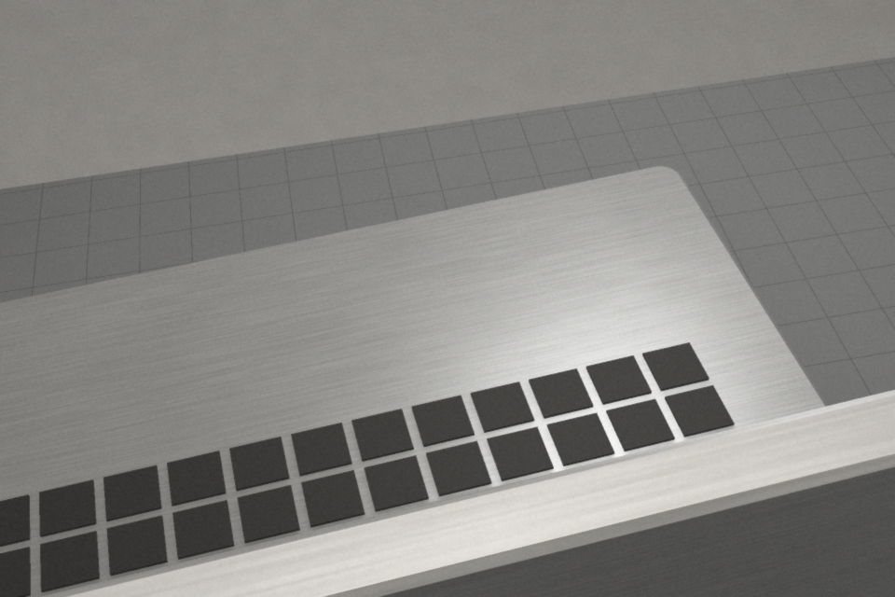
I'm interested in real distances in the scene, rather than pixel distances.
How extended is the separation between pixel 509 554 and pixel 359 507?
240mm

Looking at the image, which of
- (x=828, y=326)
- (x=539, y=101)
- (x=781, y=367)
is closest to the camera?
(x=781, y=367)

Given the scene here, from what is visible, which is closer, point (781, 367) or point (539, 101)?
point (781, 367)

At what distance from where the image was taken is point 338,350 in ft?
1.309

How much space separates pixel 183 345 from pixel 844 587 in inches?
11.05

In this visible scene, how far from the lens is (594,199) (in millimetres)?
446

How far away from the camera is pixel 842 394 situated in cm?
39.0

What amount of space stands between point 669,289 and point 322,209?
0.139 metres

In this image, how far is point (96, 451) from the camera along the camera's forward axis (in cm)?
37.4

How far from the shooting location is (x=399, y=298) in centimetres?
41.5

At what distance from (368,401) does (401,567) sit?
0.877 feet

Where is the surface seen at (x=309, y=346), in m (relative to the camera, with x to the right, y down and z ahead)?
(-0.045, 0.016, 0.401)

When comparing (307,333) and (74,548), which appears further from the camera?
(307,333)

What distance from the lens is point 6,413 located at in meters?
0.387

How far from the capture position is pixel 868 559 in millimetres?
153

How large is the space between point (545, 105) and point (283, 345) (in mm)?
1337

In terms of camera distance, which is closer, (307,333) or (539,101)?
(307,333)

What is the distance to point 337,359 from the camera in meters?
0.396

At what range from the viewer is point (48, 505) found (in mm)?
359

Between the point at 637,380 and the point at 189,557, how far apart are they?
14.5 cm

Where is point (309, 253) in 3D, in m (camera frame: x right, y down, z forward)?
(-0.049, -0.016, 0.433)

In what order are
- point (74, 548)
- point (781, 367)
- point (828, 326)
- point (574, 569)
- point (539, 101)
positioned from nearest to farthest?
point (574, 569), point (74, 548), point (781, 367), point (828, 326), point (539, 101)

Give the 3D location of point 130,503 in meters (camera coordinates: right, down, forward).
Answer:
(-0.093, 0.060, 0.358)
